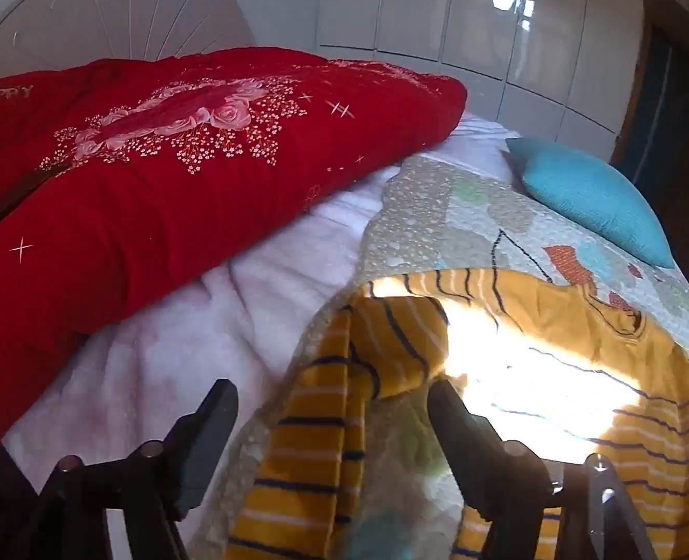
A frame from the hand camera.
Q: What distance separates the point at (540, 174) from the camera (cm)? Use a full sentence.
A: From the lens, the point at (540, 174) is about 50.9 centimetres away.
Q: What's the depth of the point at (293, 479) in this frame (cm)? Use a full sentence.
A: The point at (293, 479) has a depth from the camera of 15.0 centimetres.
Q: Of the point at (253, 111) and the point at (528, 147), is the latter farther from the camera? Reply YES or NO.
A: YES
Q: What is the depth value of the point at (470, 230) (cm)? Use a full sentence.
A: The camera sees the point at (470, 230) at a depth of 44.2 centimetres.
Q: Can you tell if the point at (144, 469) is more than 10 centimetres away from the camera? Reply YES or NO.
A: NO
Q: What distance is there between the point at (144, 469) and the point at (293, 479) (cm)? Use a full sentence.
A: A straight line from the point at (144, 469) to the point at (293, 479) would be 11.3 centimetres long.
